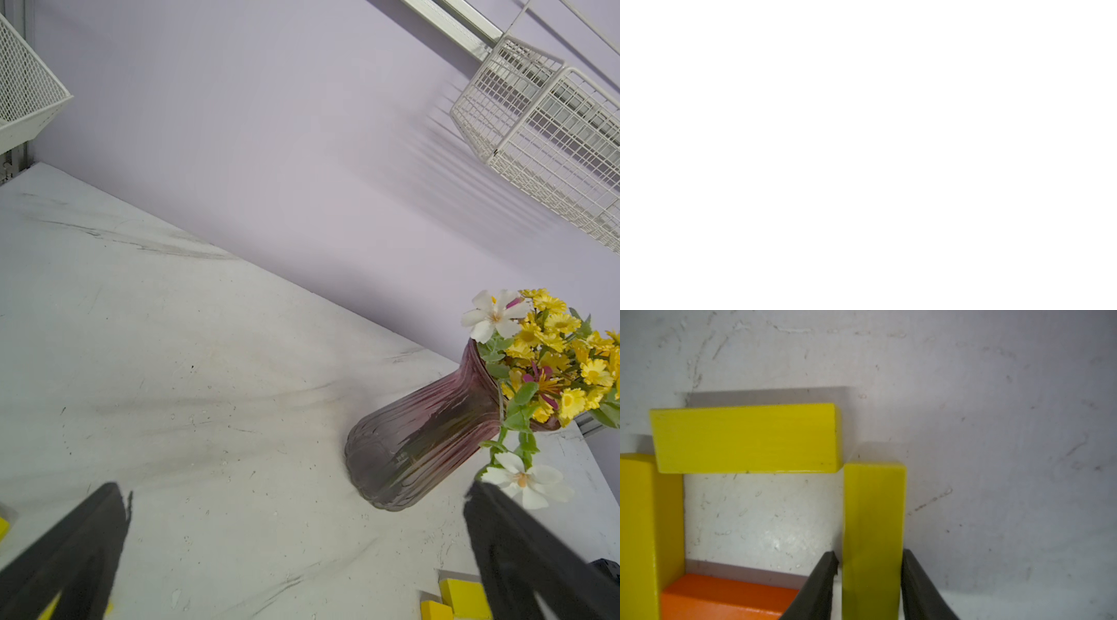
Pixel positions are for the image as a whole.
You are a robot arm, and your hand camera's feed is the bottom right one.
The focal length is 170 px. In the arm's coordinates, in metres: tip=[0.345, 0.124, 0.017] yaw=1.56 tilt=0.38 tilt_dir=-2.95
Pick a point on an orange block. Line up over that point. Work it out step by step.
Orange block: at (727, 597)
Where the gripper would land: (866, 561)
Error right in the picture ≈ -0.075 m
Error up in the picture ≈ -0.018 m
Picture right, in the arm's axes = (cos(yaw), sin(yaw)) = (cos(1.56), sin(1.56)) = (0.011, 1.000)
Picture up, in the arm's axes = (-sin(yaw), cos(yaw)) = (-1.000, 0.011)
Move = error right × picture right + error up × picture up = -0.075 × (0.011, 1.000) + (-0.018) × (-1.000, 0.011) = (0.017, -0.075) m
New position = tip + move = (0.345, 0.124) + (0.017, -0.075) = (0.362, 0.049) m
Length of the move = √(0.017² + (-0.075)²) = 0.077 m
Lined up before moving (within 0.02 m)? 0.077 ≥ 0.02, so no
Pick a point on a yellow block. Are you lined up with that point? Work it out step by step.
Yellow block: at (874, 514)
Where the gripper would land: (866, 561)
Error right in the picture ≈ 0.005 m
Error up in the picture ≈ 0.030 m
Picture right, in the arm's axes = (cos(yaw), sin(yaw)) = (cos(1.56), sin(1.56)) = (0.011, 1.000)
Picture up, in the arm's axes = (-sin(yaw), cos(yaw)) = (-1.000, 0.011)
Move = error right × picture right + error up × picture up = 0.005 × (0.011, 1.000) + 0.030 × (-1.000, 0.011) = (-0.030, 0.005) m
New position = tip + move = (0.345, 0.124) + (-0.030, 0.005) = (0.315, 0.129) m
Length of the move = √((-0.030)² + 0.005²) = 0.030 m
Lined up (within 0.02 m)? 0.030 ≥ 0.02, so no
